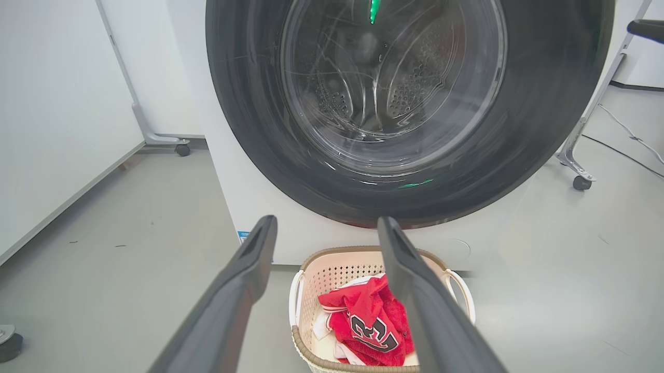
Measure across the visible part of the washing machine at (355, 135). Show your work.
Real size ≈ 50.8 cm
Opposite edges: (205, 135), (567, 135)
Apparent size = 567 - 205 = 362 px
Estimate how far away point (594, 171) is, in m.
1.050
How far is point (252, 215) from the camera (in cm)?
51.9
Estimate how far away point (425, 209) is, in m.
0.425
